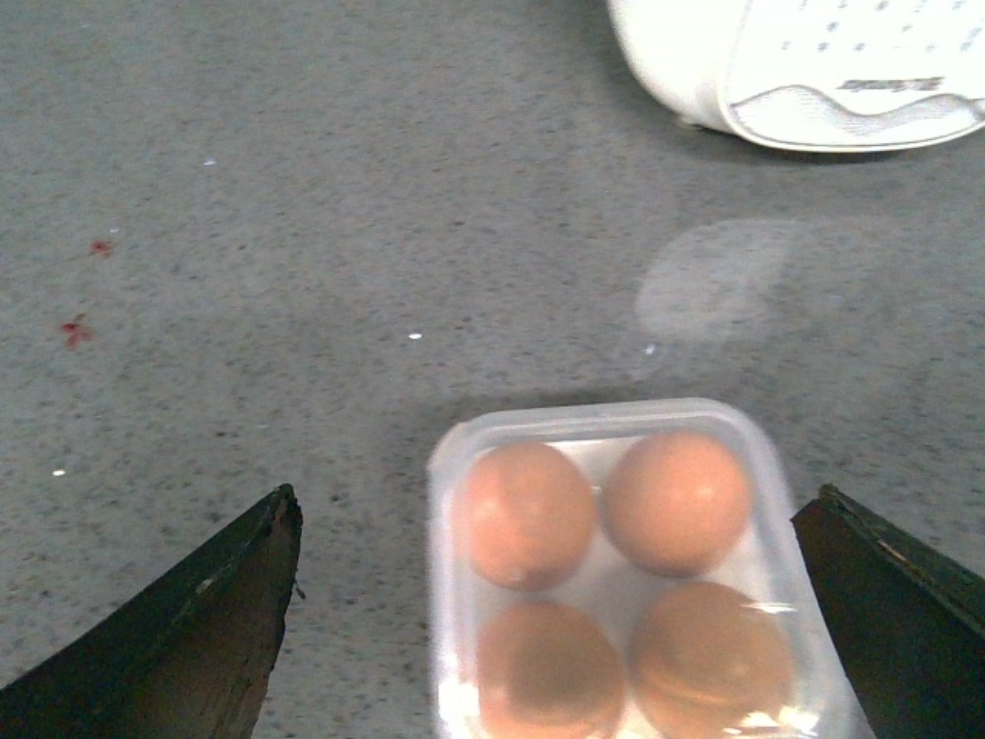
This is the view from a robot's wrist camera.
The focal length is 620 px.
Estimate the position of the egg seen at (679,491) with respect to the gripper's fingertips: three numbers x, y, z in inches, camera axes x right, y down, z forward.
[1.6, 0.4, 2.5]
